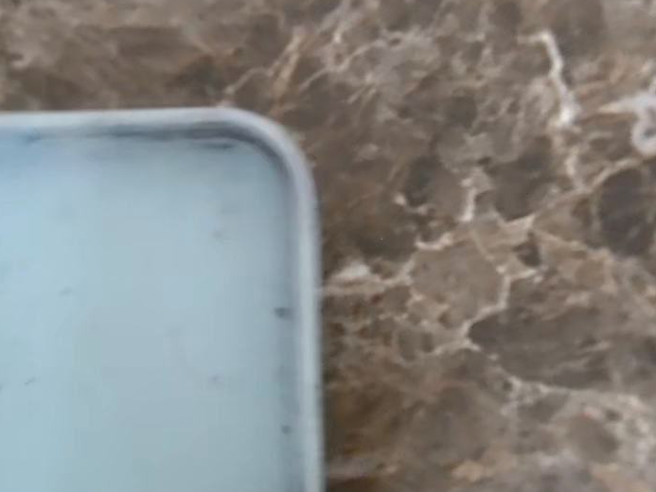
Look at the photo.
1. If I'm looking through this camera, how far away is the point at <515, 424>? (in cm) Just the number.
10.5
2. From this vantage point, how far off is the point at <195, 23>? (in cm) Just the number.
10.4
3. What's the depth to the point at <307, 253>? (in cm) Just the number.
10.2
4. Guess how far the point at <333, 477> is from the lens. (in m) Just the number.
0.105
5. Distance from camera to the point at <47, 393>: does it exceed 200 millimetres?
No.
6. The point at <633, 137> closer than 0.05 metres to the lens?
No.
